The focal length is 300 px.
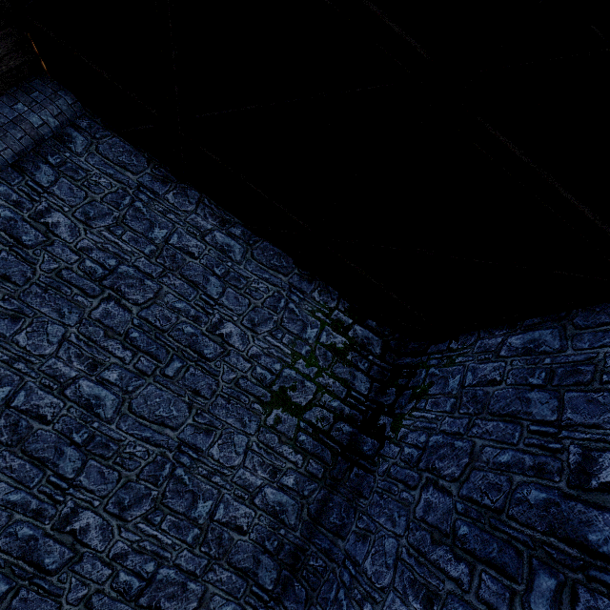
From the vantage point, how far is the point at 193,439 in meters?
5.12

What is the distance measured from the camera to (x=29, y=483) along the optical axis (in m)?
4.36

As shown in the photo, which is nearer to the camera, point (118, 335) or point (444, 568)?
point (444, 568)

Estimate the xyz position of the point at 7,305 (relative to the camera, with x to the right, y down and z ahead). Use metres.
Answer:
(-4.68, 0.01, 4.79)

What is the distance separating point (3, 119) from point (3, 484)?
5768 millimetres

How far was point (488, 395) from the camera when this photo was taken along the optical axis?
13.3ft

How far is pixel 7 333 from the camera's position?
4707 millimetres

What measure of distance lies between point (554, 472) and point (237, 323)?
4.84m

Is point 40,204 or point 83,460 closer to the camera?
point 83,460

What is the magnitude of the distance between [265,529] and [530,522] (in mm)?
4016

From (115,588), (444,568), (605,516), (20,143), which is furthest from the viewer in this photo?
(20,143)

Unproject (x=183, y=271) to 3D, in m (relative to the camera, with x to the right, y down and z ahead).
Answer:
(-2.30, -0.64, 5.77)

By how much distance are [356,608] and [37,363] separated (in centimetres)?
565

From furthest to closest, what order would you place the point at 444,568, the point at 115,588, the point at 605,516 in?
the point at 115,588
the point at 444,568
the point at 605,516

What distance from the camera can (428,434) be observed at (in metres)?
4.56

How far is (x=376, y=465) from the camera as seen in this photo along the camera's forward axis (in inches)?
202

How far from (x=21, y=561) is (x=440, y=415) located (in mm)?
6180

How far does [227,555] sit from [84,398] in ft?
11.0

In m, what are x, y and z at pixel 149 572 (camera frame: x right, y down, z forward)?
(-2.31, 3.96, 4.52)

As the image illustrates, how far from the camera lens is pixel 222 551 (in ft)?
16.0

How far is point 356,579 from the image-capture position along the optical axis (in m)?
4.03

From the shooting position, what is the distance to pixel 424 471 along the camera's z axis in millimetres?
4184
